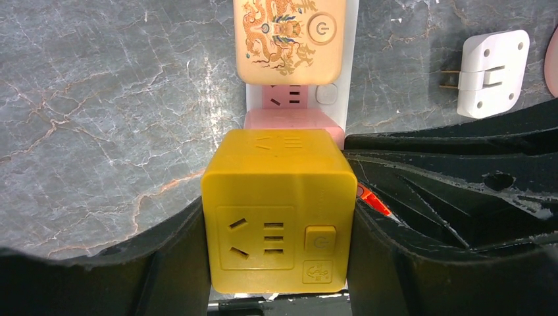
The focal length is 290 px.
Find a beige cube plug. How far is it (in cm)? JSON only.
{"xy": [289, 29], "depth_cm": 14.1}
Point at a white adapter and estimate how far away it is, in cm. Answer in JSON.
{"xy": [494, 72], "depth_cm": 22.2}
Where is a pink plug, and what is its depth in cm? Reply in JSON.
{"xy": [293, 118], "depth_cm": 18.6}
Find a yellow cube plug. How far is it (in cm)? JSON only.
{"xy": [279, 210], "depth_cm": 10.9}
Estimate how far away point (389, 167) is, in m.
0.140
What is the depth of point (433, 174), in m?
0.125
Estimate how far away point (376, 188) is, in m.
0.162
